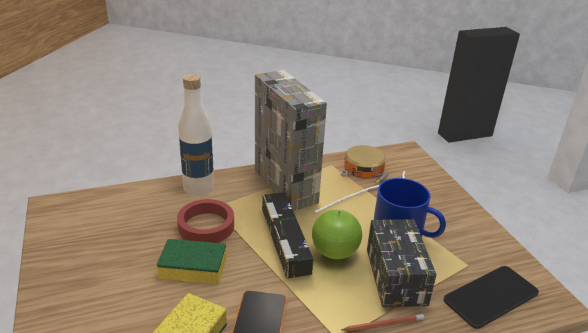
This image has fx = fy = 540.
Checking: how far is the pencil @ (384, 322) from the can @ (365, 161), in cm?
I get 39.9 cm.
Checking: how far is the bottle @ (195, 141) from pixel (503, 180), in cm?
I get 182.5 cm.
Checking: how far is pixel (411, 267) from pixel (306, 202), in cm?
I get 27.6 cm.
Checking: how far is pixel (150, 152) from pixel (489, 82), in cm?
I get 162.3 cm.
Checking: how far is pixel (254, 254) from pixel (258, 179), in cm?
I get 22.5 cm.
